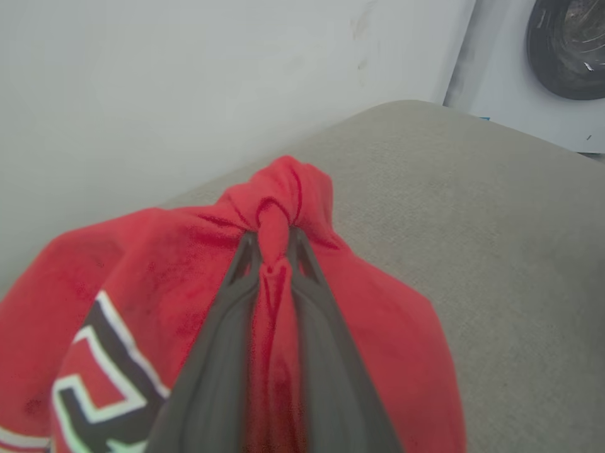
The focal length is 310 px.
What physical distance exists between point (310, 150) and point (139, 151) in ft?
0.865

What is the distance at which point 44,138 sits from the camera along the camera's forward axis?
0.361m

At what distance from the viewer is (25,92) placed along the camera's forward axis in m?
0.324

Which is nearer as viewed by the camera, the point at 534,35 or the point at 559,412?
the point at 559,412

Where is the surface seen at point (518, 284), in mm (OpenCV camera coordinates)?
(187, 51, 274)

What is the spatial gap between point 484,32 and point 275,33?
773 millimetres

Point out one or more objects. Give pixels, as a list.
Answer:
- garment (167, 302)
- white washing machine (570, 69)

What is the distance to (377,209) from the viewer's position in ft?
1.089

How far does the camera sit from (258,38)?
495 mm

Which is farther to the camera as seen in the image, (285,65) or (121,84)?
(285,65)

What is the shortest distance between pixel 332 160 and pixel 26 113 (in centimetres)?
37.8

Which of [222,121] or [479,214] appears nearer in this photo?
[479,214]

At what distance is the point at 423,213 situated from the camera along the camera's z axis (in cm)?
33.1

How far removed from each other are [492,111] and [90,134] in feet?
3.783

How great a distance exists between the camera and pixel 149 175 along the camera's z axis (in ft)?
1.601

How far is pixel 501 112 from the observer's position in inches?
40.49

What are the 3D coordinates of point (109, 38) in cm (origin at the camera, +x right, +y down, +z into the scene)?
(-23.9, -23.4, 35.5)

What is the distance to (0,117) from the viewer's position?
32.0 centimetres
